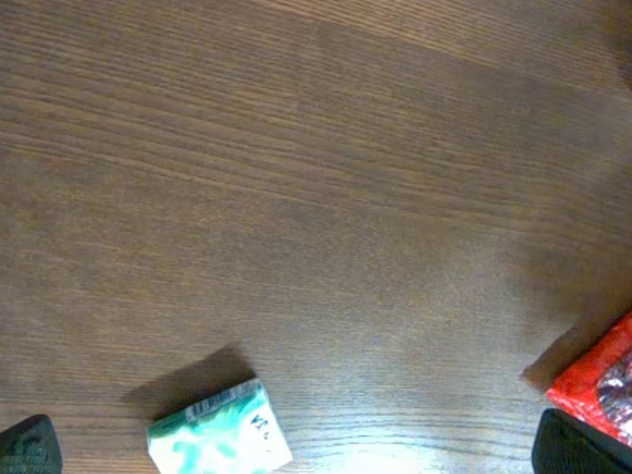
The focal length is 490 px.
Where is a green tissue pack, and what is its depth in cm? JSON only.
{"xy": [217, 446], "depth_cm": 28.3}
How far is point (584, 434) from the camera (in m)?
0.080
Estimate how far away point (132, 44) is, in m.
0.259
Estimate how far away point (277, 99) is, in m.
0.282
